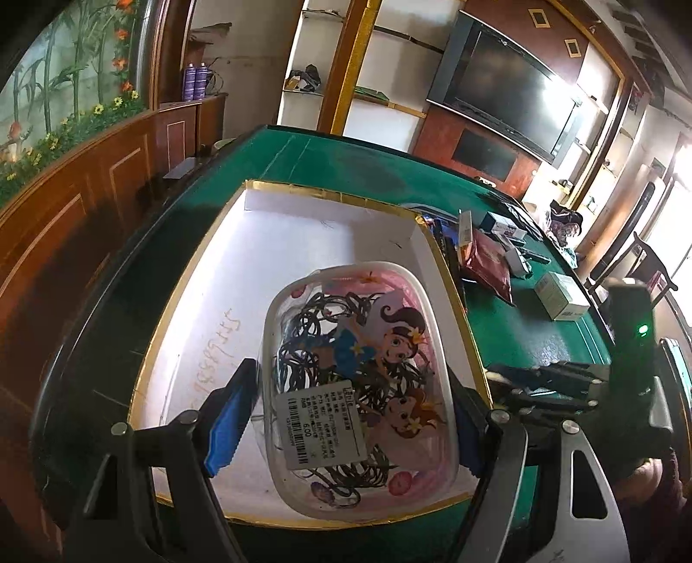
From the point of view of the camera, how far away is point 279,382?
94 millimetres

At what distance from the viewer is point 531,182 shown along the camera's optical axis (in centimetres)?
166.1

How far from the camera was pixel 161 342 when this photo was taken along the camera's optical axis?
0.143 meters

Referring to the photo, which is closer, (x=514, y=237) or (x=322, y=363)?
(x=322, y=363)

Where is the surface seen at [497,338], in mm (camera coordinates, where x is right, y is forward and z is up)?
(176, 267, -54)

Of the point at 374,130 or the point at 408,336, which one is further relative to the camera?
the point at 374,130

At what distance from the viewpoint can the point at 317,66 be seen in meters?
1.116

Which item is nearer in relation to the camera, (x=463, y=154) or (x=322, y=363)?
(x=322, y=363)

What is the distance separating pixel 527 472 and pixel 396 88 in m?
1.805

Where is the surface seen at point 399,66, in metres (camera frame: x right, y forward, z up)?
(0.335, 1.148, 1.349)

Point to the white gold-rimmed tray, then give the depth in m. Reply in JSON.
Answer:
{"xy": [260, 243], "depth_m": 0.273}

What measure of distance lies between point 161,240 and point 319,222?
191 mm

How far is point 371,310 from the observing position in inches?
4.05

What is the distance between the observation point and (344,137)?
24.87 inches

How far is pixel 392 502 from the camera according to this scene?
6.7 cm

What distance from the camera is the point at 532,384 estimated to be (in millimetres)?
176

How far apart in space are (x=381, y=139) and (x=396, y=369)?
1759 mm

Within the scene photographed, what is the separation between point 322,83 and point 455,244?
142.1cm
